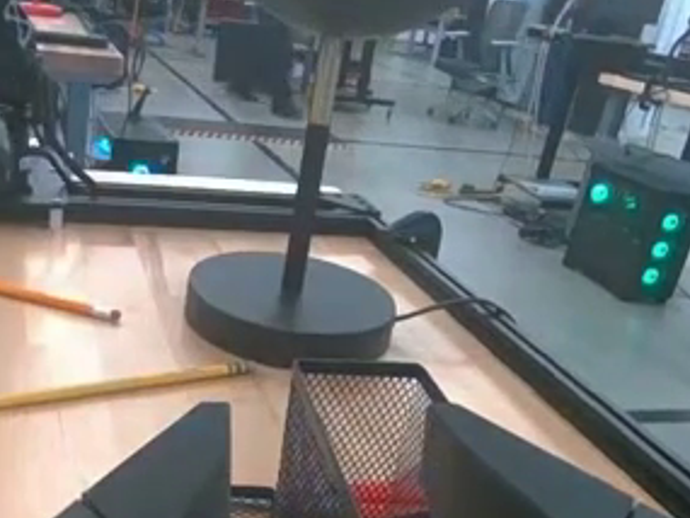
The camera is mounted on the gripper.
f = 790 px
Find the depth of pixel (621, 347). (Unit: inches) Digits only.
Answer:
107.6
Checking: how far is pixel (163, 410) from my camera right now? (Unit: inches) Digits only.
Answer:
17.1
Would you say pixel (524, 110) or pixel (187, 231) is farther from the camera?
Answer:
pixel (524, 110)
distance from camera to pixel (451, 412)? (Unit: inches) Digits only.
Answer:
4.0
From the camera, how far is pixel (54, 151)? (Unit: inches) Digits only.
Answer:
28.2
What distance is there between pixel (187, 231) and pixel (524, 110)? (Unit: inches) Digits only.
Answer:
168.2
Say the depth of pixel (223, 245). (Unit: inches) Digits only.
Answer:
27.8
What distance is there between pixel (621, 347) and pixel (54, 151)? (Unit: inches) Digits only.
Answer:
93.0
